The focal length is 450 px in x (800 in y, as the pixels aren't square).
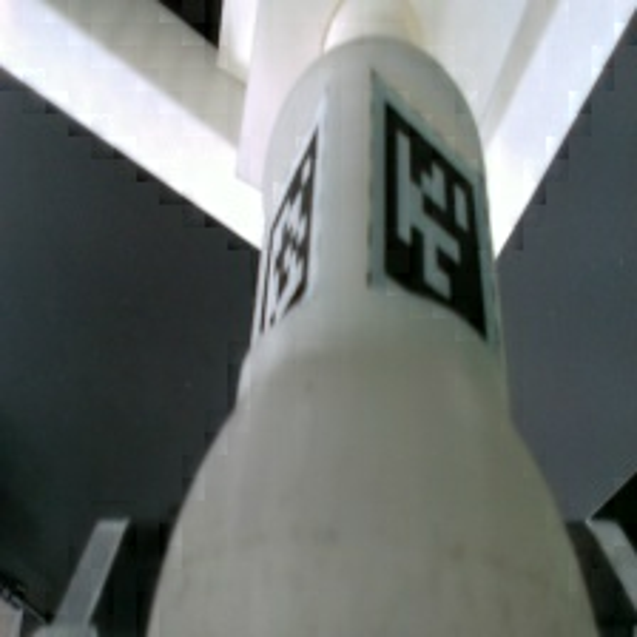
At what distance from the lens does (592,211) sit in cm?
19.2

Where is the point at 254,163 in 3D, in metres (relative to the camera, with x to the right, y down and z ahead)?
(-0.023, -0.028, 0.148)

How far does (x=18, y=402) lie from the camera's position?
0.27m

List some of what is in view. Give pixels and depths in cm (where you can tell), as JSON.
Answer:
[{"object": "bulb", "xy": [342, 371]}, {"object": "dark table", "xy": [72, 314], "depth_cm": 23.5}]

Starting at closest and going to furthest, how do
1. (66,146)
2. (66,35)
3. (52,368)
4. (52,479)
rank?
1. (66,35)
2. (66,146)
3. (52,368)
4. (52,479)

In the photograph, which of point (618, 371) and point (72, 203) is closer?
point (72, 203)

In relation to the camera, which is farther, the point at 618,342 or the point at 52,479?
the point at 52,479

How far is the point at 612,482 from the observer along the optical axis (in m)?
0.26

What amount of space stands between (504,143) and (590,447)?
0.15 m

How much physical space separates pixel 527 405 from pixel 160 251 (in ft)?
0.64

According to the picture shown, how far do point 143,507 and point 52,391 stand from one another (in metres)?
0.07

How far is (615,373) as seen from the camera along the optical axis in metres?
0.23

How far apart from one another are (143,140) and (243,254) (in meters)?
0.06

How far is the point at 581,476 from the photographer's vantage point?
262 millimetres

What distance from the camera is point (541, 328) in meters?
0.22

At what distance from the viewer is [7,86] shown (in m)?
0.18

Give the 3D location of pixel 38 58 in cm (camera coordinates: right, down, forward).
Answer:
(-9.2, -4.7, 14.6)

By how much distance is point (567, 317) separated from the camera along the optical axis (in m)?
0.21
